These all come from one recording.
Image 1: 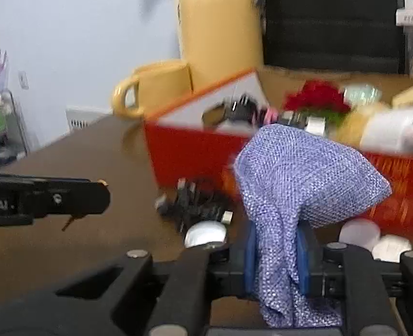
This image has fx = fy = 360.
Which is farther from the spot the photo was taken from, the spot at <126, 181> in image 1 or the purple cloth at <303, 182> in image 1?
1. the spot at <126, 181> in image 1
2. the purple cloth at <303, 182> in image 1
1. the spot at <126, 181> in image 1
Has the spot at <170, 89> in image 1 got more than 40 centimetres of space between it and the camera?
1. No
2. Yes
2. Yes
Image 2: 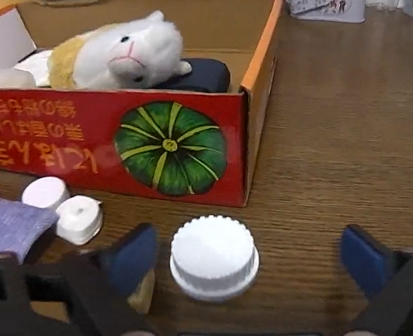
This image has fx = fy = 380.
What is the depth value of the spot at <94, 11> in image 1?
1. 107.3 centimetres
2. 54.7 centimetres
1. 107.3 centimetres
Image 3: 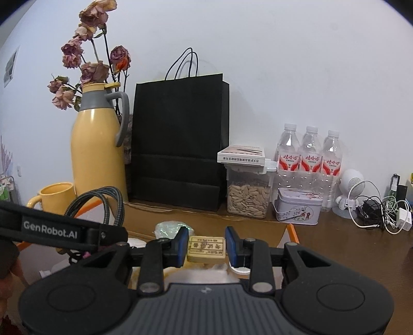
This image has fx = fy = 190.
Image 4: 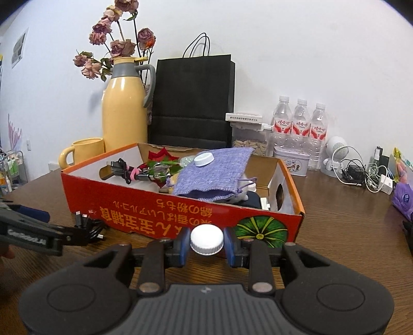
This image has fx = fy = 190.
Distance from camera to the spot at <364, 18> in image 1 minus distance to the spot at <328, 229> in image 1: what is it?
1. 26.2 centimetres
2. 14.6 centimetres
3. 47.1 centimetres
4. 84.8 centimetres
1. 26.2 centimetres
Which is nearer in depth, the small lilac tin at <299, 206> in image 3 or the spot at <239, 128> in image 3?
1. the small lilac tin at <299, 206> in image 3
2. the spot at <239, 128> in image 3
1. the small lilac tin at <299, 206> in image 3
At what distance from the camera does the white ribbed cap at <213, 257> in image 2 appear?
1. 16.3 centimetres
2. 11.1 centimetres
1. 16.3 centimetres
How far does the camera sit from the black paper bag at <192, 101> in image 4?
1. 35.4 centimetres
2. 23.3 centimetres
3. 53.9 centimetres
3. 53.9 centimetres
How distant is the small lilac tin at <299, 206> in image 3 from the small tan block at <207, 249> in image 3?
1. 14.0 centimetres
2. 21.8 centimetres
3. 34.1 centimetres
3. 34.1 centimetres
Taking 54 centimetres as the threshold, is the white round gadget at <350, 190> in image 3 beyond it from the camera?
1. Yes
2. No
2. No
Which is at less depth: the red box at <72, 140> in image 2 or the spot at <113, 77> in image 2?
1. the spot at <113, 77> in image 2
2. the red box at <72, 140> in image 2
2. the red box at <72, 140> in image 2
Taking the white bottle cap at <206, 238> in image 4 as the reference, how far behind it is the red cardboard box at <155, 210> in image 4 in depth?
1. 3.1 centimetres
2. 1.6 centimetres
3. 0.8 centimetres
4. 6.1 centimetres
4. 6.1 centimetres
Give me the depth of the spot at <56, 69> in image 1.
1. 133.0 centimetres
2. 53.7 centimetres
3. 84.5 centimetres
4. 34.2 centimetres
1. 133.0 centimetres
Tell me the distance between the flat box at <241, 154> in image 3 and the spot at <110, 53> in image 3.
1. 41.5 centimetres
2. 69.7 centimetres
1. 41.5 centimetres
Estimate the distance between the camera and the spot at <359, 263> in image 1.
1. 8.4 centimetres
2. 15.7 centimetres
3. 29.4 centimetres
1. 8.4 centimetres
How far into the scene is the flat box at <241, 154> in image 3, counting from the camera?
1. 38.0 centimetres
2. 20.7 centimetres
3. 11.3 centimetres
1. 38.0 centimetres
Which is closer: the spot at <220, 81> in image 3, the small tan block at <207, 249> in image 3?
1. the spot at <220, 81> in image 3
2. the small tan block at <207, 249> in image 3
2. the small tan block at <207, 249> in image 3
